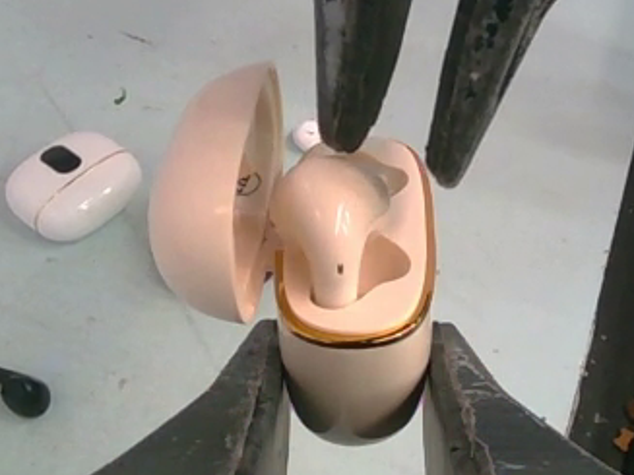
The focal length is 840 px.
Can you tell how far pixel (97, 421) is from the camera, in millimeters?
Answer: 317 mm
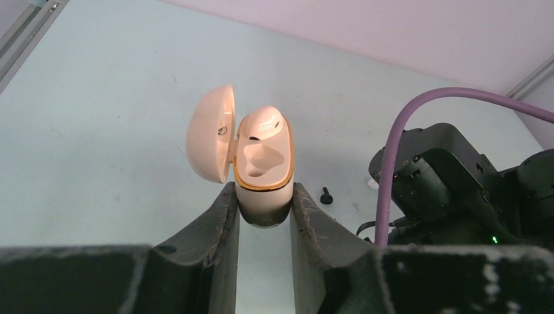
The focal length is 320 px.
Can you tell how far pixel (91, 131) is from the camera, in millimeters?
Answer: 412 mm
